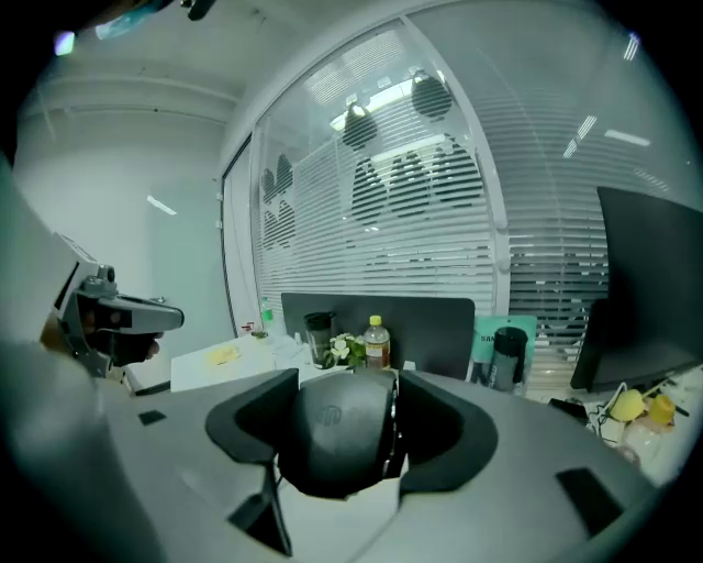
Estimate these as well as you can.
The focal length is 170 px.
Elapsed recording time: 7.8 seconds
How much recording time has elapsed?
The elapsed recording time is 7.8 seconds.
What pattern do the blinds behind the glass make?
The blinds make a pattern of thin horizontal stripes.
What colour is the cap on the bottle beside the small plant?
The cap on that bottle is yellow.
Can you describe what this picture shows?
A wide-angle view of an office shows a gripper holding a dark computer mouse in front of a desk with bottles, a small plant and a monitor, with glass panels and blinds behind.
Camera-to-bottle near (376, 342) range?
Approximately 40.1 cm.
